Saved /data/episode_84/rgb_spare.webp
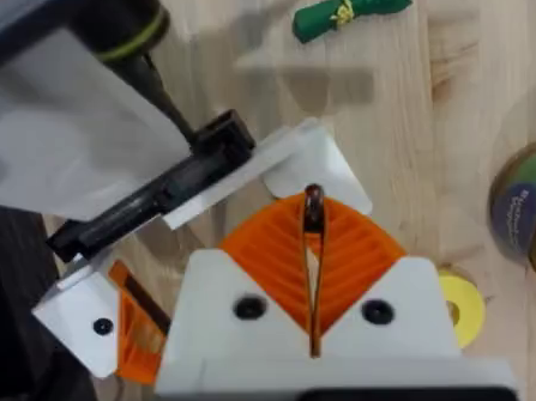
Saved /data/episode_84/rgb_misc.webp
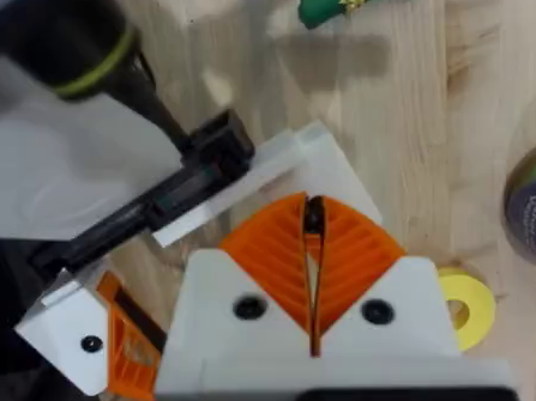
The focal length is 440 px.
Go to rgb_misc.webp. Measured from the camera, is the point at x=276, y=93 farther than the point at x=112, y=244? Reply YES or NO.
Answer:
YES
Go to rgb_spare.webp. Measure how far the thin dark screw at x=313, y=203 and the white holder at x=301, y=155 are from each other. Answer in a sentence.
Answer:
From the thin dark screw at x=313, y=203 to the white holder at x=301, y=155 it is 3.9 centimetres.
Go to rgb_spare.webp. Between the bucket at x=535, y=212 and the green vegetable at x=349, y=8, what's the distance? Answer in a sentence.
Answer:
In the real scene, the bucket at x=535, y=212 and the green vegetable at x=349, y=8 are separated by 21.9 centimetres, point to point.
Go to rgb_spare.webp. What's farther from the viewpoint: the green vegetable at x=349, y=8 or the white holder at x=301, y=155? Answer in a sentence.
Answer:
Between the green vegetable at x=349, y=8 and the white holder at x=301, y=155, the greater distance from the camera belongs to the green vegetable.
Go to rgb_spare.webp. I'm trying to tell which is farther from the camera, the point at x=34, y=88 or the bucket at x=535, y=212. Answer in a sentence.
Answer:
Ranking the point at x=34, y=88 and the bucket at x=535, y=212 by depth, the farther comes out as the bucket at x=535, y=212.
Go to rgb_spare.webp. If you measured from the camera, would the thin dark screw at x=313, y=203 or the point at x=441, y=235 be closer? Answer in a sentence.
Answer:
For the thin dark screw at x=313, y=203 versus the point at x=441, y=235, closer to the camera is the thin dark screw at x=313, y=203.
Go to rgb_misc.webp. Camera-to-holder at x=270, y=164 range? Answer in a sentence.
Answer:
The z-distance from the camera to the holder at x=270, y=164 is 18.2 centimetres.
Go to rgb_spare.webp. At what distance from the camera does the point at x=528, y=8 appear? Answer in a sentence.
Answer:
The distance from the camera to the point at x=528, y=8 is 37.0 centimetres.
